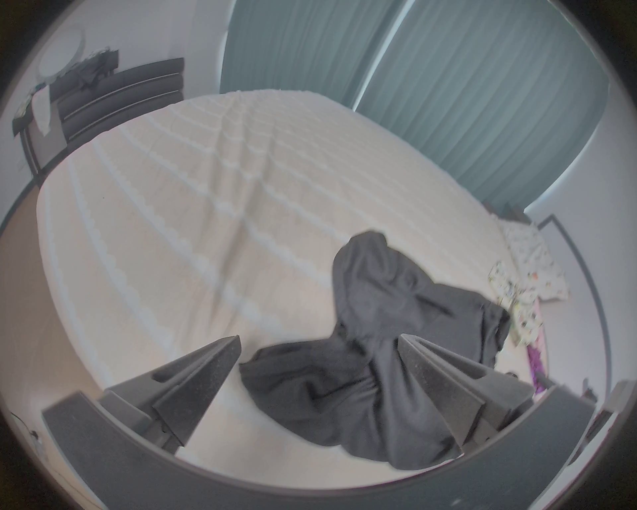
From point 321,369, how far is point 337,252, in centimeters?
Answer: 15
Depth to point 297,144, please. In centimeters, please.
Answer: 36
How far apart, point to point, are point 407,205 and point 334,296, in centimeters?
Answer: 34
